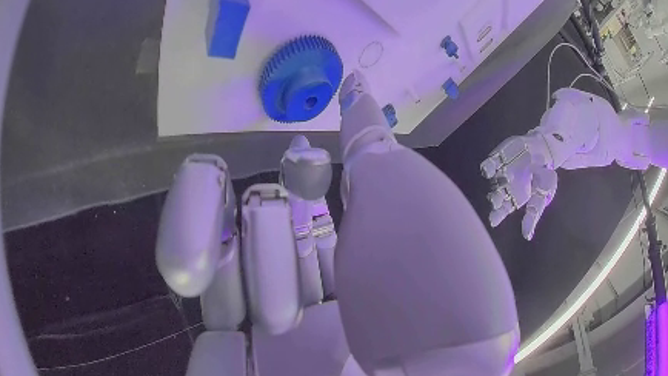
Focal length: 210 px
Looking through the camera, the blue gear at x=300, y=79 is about 11.9 centimeters away.
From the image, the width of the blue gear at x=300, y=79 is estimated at 5.7 centimeters.
